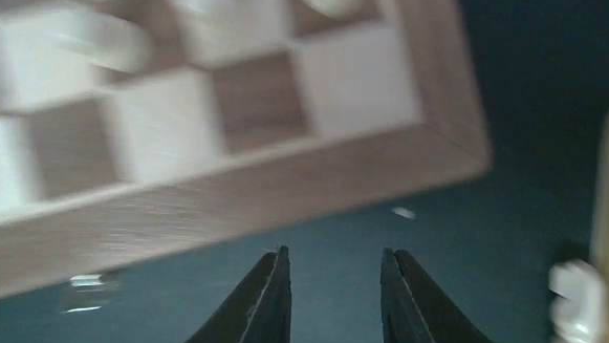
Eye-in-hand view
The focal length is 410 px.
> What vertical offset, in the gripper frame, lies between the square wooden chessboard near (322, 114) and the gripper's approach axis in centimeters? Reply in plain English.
The up/down move of the end effector in its own frame that lines it up with the square wooden chessboard near (322, 114) is 1.9 centimetres up.
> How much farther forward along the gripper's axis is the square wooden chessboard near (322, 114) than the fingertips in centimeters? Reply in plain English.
The remaining forward travel before the fingers are even with the square wooden chessboard near (322, 114) is 4.9 centimetres.
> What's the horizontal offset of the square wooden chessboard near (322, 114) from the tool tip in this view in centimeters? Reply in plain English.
I need to move sideways to line up with the square wooden chessboard near (322, 114), and the move is 0.4 centimetres left.
